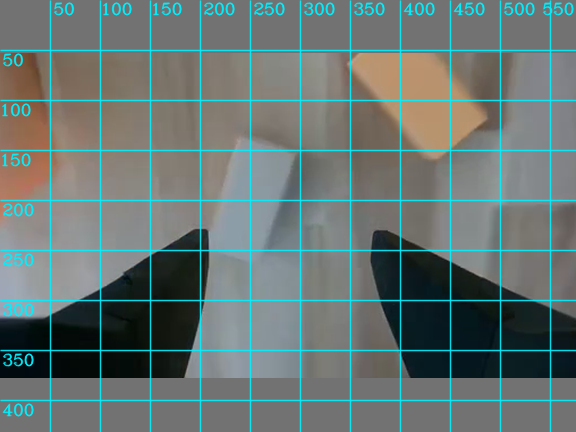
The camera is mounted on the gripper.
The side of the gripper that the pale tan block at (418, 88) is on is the right.
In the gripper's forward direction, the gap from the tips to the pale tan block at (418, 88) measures 7.0 cm.
